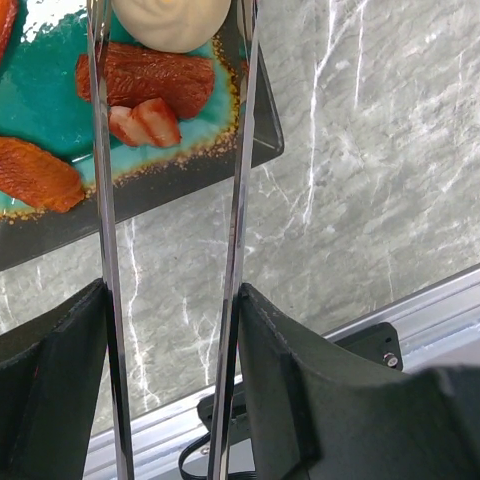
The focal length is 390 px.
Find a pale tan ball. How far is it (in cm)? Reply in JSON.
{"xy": [171, 20], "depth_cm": 18.0}
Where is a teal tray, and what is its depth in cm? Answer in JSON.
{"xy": [41, 235], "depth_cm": 24.4}
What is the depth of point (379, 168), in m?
0.287
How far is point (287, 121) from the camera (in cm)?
26.0
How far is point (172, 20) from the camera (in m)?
0.180
